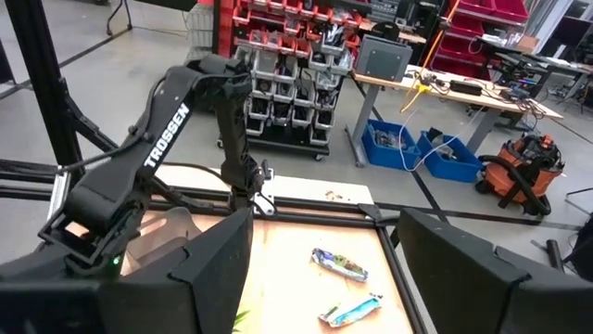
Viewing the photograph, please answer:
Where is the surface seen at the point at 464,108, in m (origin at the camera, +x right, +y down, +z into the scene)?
(2.420, -0.880, 4.323)

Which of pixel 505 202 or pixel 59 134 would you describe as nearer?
pixel 59 134

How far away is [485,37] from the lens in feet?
14.334

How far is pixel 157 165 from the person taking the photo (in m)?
0.380

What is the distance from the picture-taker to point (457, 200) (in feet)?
8.270

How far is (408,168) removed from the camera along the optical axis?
8.988ft

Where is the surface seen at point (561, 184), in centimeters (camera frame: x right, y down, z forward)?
(281.7, 16.3, 316.6)

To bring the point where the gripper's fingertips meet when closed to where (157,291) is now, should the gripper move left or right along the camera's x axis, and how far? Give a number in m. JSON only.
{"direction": "left", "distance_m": 0.032}

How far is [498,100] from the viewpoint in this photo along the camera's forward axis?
2.429 meters

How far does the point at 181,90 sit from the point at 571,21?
5048 millimetres

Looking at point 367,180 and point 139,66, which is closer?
point 367,180

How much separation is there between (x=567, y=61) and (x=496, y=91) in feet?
7.189

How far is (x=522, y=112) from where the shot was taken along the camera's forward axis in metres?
2.378

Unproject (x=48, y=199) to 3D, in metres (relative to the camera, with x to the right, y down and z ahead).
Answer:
(-0.561, 0.068, 0.669)

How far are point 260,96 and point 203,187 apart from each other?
1.558m

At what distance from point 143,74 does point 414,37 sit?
11.137 ft

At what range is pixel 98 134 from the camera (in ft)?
1.927

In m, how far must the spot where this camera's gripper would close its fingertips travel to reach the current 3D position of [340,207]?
0.725

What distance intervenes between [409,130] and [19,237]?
3262 mm

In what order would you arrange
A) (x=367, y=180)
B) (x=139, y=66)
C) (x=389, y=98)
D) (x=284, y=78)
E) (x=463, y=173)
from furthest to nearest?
(x=389, y=98), (x=139, y=66), (x=463, y=173), (x=367, y=180), (x=284, y=78)

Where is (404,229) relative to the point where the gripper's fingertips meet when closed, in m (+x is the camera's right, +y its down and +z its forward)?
(0.026, 0.002, -0.008)

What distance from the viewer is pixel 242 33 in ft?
6.997

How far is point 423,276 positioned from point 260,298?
554mm

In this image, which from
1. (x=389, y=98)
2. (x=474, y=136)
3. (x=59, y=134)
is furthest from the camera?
(x=389, y=98)

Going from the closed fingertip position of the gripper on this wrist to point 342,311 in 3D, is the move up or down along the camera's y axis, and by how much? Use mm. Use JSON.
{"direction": "down", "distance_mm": 260}

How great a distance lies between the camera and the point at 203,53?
2.489 meters

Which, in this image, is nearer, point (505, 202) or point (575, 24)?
point (505, 202)
